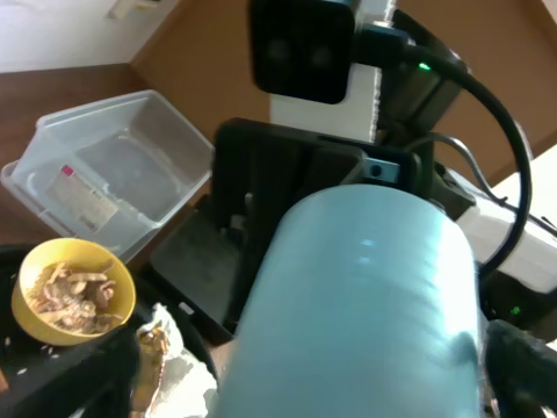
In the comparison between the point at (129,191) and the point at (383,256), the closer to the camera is the point at (383,256).
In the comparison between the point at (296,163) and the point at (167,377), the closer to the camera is the point at (296,163).
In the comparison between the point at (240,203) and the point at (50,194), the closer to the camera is the point at (240,203).
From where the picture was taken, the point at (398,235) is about 9.6 centimetres away.
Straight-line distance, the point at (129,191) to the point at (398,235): 62.6 centimetres.
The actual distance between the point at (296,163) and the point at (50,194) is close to 44.3 centimetres.
